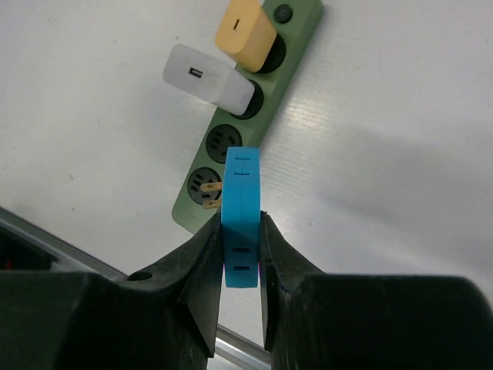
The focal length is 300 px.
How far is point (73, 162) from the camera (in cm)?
39.0
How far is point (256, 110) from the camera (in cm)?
27.0
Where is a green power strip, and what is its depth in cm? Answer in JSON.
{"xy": [189, 213], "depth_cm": 29.9}
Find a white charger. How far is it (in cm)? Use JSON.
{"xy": [192, 71], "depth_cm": 22.8}
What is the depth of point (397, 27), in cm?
25.7
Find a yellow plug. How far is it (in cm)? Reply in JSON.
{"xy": [245, 36], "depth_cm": 22.6}
